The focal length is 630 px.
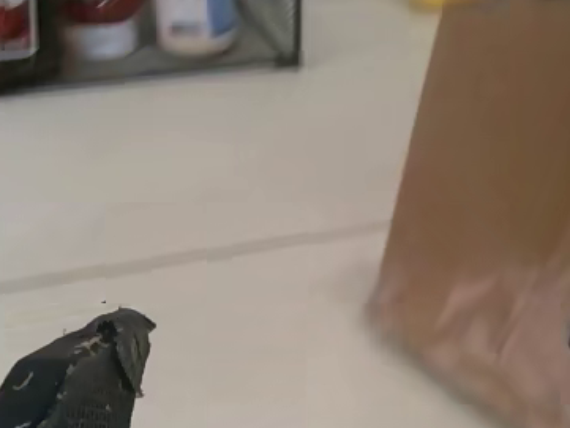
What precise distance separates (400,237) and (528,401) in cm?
7.4

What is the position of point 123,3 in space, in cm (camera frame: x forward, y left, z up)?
(45.3, 11.1, 14.5)

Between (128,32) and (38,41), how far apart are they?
0.071m

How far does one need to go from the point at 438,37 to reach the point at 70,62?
0.326 m

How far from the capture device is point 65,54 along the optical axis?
46.7cm

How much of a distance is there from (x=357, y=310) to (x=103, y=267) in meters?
0.113

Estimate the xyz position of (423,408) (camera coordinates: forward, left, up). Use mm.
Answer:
(212, -49, -68)

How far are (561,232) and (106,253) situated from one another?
192 mm

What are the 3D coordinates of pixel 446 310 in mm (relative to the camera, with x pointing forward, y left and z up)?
(224, -59, -35)

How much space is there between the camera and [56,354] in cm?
7.9

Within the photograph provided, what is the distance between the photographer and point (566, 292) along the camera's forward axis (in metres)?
0.189

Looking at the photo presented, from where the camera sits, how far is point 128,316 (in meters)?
0.099

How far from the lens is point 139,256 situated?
28.3 centimetres

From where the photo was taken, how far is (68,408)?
0.071m

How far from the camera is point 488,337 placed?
0.211 meters

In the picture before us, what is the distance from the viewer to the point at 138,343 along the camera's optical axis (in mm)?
100

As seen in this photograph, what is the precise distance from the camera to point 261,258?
0.282 m
